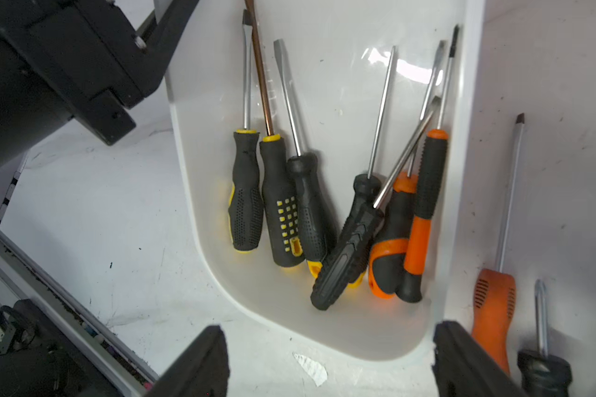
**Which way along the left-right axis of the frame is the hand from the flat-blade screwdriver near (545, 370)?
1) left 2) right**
1

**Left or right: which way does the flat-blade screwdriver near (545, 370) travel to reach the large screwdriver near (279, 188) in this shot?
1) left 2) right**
1

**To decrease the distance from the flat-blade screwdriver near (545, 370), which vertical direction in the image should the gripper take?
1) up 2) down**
2

